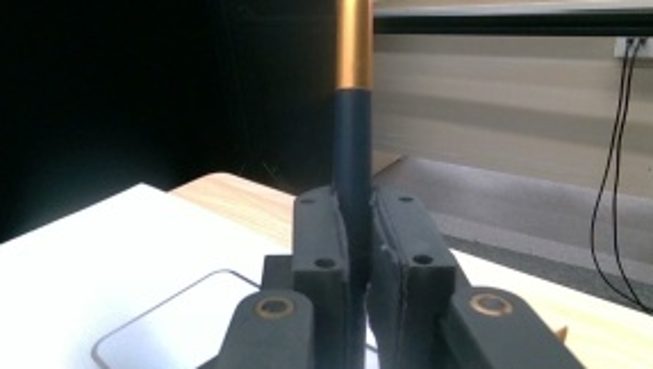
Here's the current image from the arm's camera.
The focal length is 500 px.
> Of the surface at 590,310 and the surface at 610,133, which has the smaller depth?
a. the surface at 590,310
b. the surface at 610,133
a
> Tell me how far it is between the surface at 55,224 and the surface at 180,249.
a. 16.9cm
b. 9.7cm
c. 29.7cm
a
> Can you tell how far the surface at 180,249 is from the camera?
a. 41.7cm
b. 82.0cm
a
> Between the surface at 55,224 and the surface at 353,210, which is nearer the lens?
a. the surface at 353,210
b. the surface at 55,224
a
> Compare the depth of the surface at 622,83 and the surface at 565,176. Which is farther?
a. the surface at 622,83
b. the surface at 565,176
b
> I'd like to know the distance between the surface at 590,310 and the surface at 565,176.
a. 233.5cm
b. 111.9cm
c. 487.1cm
b
